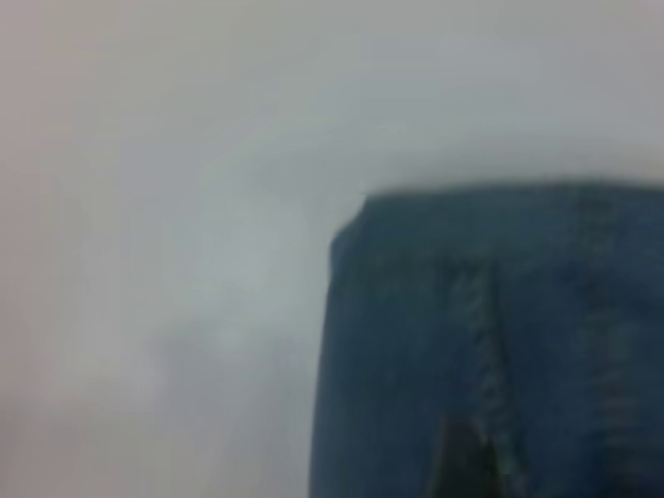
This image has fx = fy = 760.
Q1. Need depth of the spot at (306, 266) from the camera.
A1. 420 mm

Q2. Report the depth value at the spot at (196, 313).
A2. 435 mm

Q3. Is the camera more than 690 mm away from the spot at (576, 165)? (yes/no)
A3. no

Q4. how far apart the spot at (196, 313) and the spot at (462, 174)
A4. 169 mm

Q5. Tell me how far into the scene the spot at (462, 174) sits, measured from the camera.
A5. 410 mm

